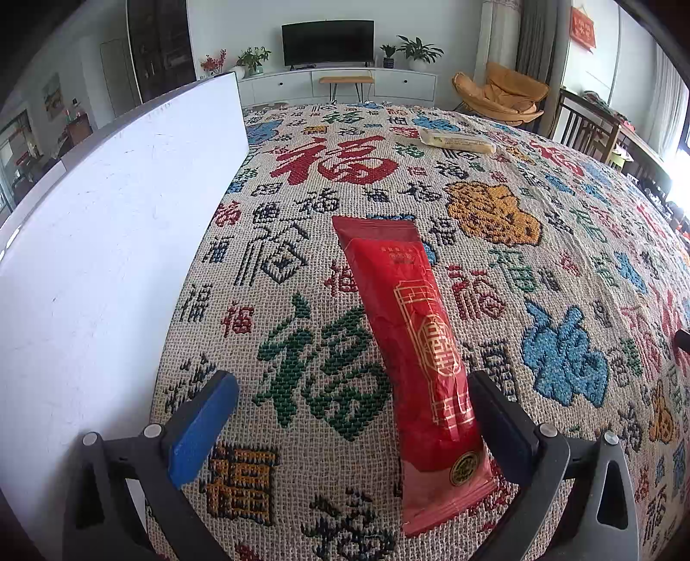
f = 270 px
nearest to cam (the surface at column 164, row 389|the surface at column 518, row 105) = surface at column 164, row 389
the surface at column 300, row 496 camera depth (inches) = 3
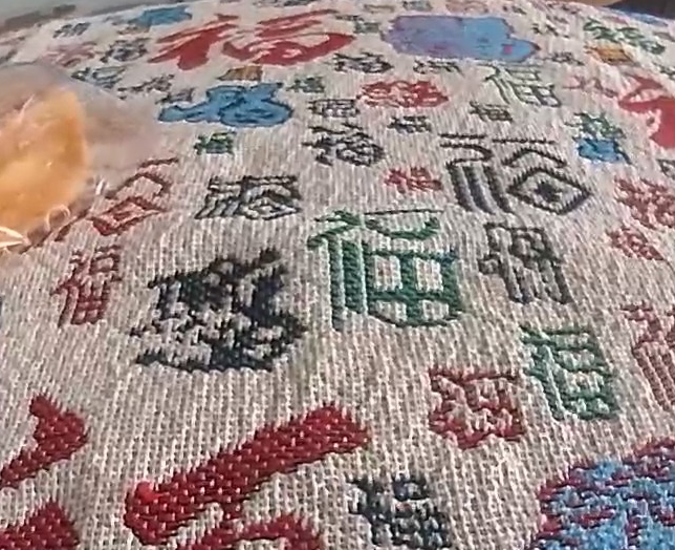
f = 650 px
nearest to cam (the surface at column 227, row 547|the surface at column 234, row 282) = surface at column 227, row 547
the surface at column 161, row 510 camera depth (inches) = 5
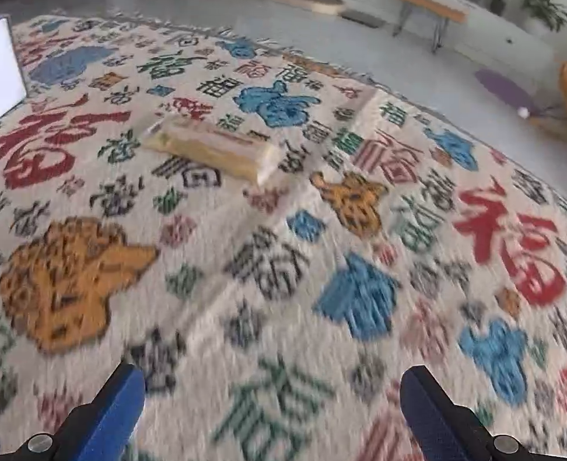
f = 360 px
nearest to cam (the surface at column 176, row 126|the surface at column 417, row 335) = surface at column 417, row 335
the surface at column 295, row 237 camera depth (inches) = 8
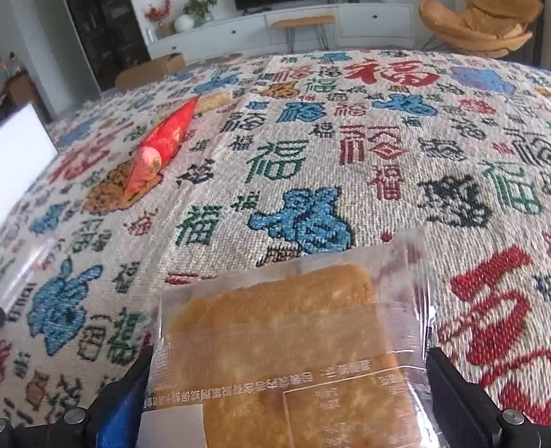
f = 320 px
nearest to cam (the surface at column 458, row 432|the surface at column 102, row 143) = surface at column 458, row 432
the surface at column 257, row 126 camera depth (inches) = 11
